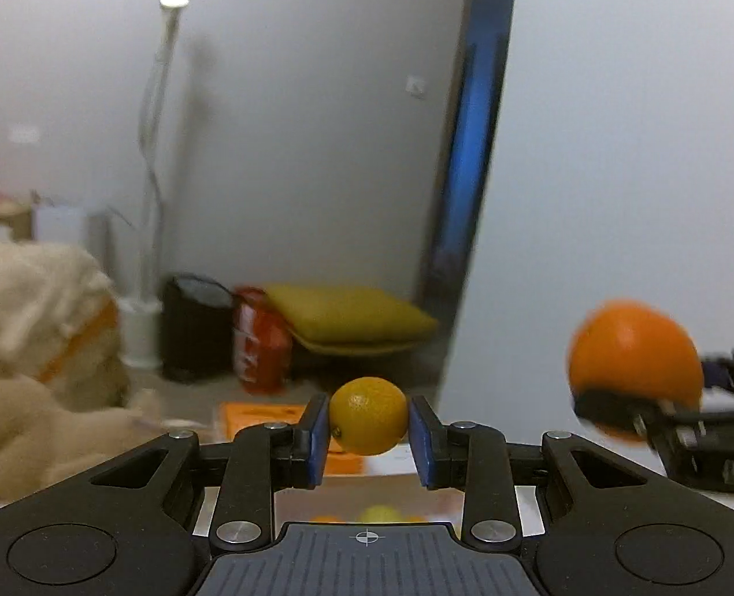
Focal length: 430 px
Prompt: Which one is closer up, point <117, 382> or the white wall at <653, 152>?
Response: the white wall at <653, 152>

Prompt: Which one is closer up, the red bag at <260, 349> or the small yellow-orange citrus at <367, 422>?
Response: the small yellow-orange citrus

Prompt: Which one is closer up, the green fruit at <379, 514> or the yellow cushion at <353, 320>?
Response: the green fruit

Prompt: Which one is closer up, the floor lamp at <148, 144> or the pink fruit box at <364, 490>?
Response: the pink fruit box

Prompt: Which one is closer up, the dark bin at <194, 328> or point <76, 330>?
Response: point <76, 330>

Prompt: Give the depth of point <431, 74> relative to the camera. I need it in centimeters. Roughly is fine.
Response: 185 cm

